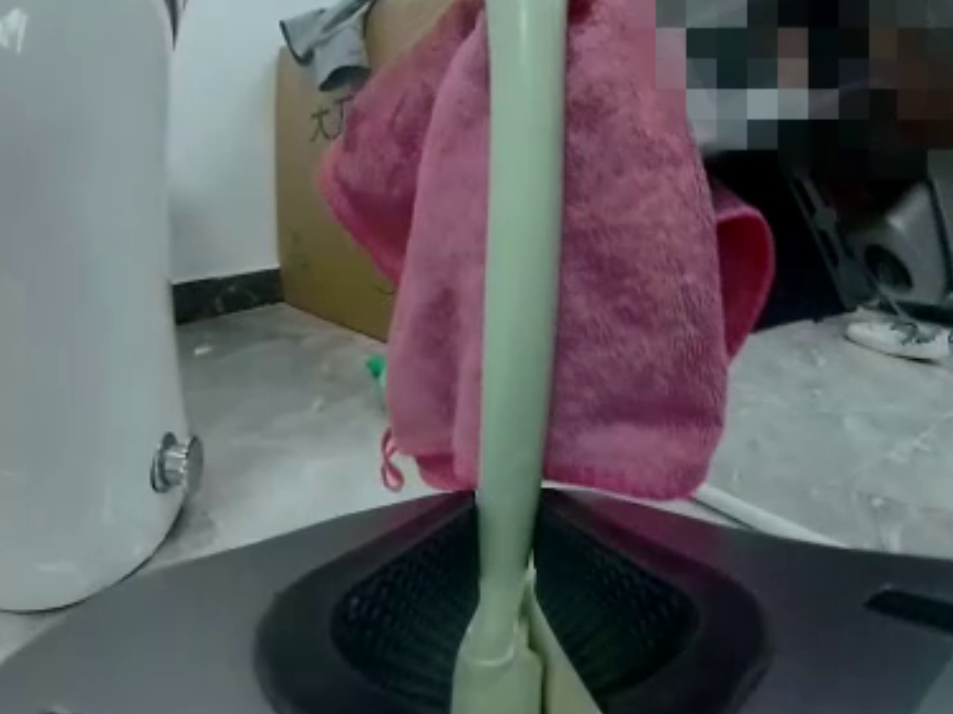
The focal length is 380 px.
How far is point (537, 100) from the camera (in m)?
0.078
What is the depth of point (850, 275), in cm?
10.8
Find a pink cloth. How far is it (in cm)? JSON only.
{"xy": [669, 262], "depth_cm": 8.4}
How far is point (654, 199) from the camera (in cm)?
8.4
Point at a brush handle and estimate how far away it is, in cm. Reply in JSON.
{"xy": [527, 59], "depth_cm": 7.6}
